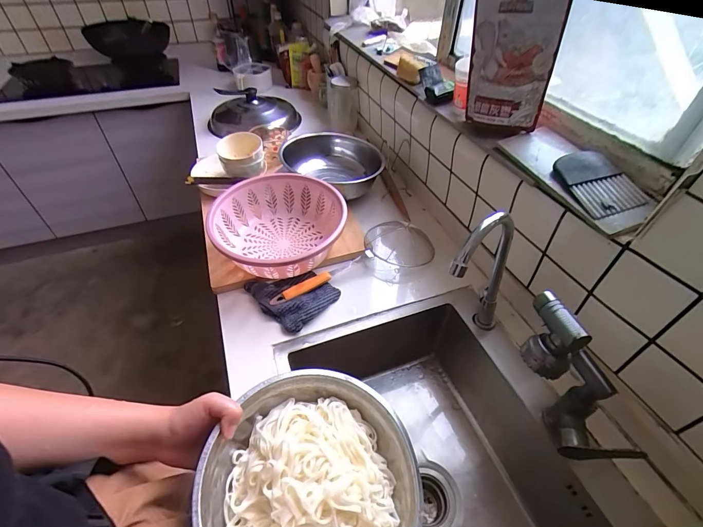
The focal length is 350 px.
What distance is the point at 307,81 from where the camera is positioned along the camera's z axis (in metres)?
1.585

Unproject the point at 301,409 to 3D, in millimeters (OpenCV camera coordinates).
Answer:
(-58, 172, 413)

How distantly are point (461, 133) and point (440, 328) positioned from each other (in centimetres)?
43.7

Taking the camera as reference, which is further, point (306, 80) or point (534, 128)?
point (306, 80)

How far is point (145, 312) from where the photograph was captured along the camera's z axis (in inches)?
66.97

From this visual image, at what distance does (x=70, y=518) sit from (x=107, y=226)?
2.201 metres

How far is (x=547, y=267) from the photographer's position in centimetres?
65.4

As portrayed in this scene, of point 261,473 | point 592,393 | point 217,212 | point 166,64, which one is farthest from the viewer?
point 166,64

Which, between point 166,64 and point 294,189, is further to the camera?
point 166,64

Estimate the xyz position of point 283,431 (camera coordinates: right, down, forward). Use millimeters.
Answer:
(-76, 189, 394)

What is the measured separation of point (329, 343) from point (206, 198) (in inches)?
22.85

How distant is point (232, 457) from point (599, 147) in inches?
28.72

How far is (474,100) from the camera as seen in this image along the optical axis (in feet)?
2.315

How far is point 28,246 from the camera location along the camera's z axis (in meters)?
2.023

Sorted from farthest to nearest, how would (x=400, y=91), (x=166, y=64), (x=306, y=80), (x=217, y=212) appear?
(x=166, y=64) → (x=306, y=80) → (x=400, y=91) → (x=217, y=212)

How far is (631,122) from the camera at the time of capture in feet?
1.907

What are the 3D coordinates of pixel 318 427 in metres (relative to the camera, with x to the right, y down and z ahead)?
(-0.036, 0.181, 0.387)

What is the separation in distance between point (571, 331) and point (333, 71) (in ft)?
4.402

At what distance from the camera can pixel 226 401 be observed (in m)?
0.373

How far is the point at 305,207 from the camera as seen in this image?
90.4 centimetres

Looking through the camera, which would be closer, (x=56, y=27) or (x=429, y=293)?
(x=429, y=293)

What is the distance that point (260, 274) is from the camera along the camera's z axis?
743 millimetres

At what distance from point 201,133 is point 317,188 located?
82.8cm
